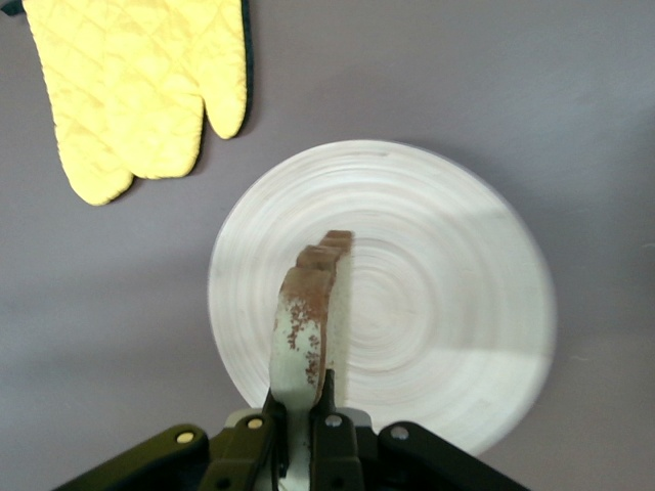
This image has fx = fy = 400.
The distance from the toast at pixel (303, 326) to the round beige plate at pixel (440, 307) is twenty-four centimetres.
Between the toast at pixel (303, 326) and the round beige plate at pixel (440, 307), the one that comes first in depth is the toast.
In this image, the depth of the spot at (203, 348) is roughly forty-five centimetres.
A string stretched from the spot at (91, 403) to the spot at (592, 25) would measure sixty-seven centimetres.
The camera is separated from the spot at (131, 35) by thirty-nine centimetres.
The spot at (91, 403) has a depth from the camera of fifty-two centimetres.
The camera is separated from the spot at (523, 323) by thirty-one centimetres.
